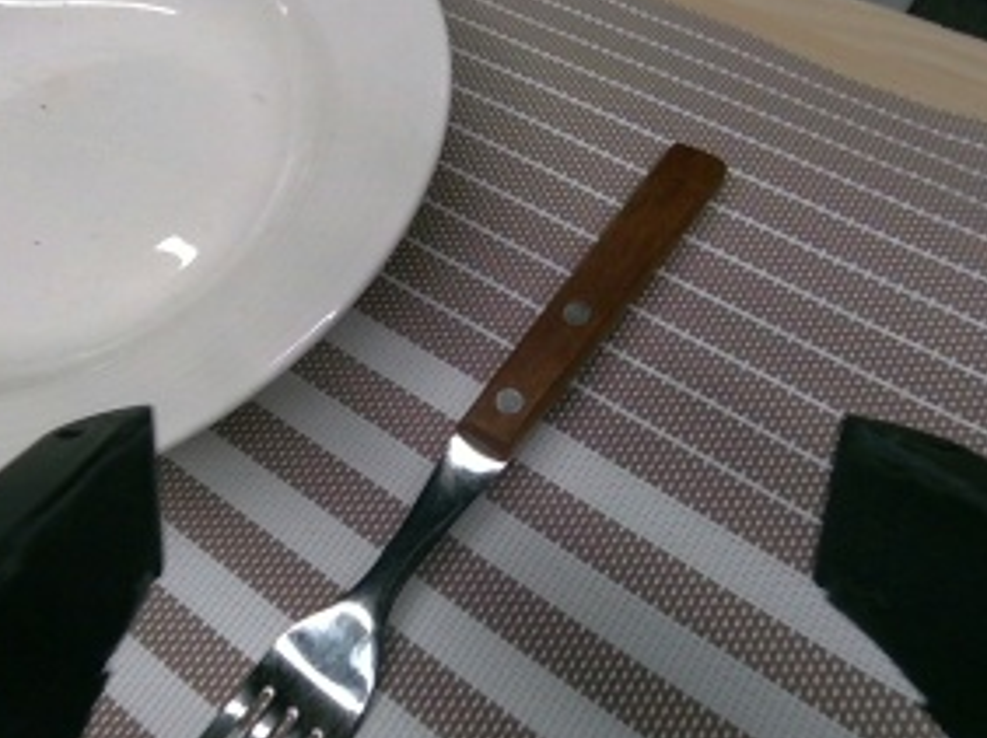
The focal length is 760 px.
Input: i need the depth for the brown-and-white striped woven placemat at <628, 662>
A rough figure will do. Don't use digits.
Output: fifteen centimetres
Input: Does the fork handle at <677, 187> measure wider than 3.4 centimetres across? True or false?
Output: false
